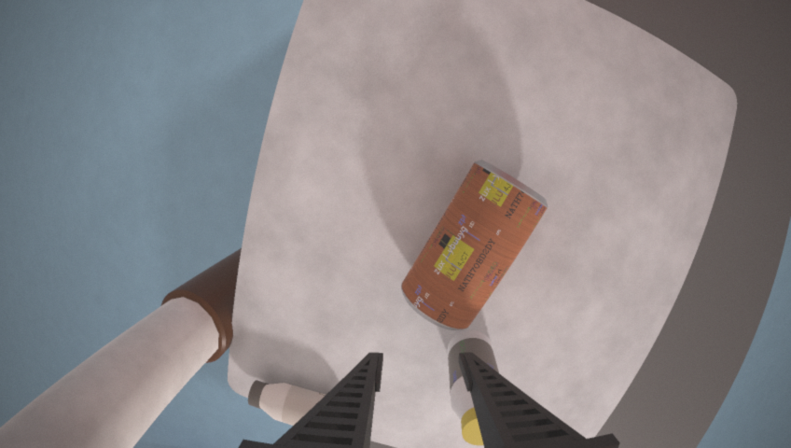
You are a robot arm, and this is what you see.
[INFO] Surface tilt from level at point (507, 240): 20 deg
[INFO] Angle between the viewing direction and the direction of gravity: 14 deg
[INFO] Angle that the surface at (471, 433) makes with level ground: 0 deg
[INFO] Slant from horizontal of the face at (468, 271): 2 deg
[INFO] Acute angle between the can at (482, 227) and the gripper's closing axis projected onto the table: 62 deg
